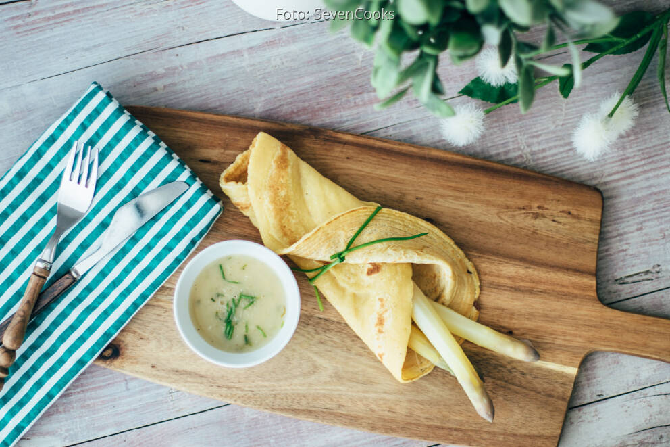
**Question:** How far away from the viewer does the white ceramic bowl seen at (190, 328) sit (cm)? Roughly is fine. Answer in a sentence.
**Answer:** Along the camera's viewing axis, the white ceramic bowl seen at (190, 328) is 48 cm out.

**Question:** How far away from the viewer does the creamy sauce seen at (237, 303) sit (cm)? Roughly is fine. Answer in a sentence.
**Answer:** Along the camera's viewing axis, the creamy sauce seen at (237, 303) is 48 cm out.

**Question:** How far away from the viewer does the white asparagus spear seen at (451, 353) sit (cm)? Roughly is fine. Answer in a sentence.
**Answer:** Along the camera's viewing axis, the white asparagus spear seen at (451, 353) is 49 cm out.

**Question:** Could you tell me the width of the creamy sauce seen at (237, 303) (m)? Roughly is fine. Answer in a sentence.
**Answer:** Measured across, the creamy sauce seen at (237, 303) comes to 0.07 m.

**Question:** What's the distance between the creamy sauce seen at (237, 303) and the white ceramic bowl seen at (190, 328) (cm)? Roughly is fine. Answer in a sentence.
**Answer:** The white ceramic bowl seen at (190, 328) lies at a distance from the creamy sauce seen at (237, 303) of about 3 cm.

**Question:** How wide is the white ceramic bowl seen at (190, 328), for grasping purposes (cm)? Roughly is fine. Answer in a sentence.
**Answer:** The white ceramic bowl seen at (190, 328) is roughly 8 cm across.

